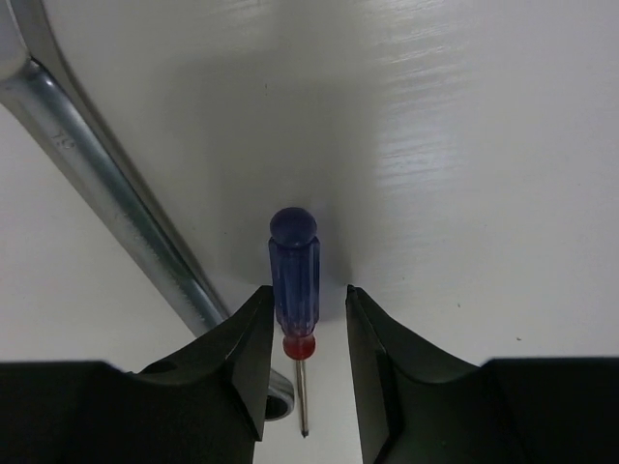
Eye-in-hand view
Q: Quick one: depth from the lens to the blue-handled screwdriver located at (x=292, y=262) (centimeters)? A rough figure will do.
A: About 12 centimeters from the camera.
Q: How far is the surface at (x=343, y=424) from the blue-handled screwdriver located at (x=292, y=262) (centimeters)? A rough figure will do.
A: Around 15 centimeters, point to point.
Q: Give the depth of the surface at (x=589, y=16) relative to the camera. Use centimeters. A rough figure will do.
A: Roughly 9 centimeters.
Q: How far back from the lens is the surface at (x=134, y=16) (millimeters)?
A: 93 millimeters or so.
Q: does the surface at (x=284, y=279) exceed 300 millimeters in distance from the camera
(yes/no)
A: No
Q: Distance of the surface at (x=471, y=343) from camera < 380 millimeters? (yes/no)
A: Yes
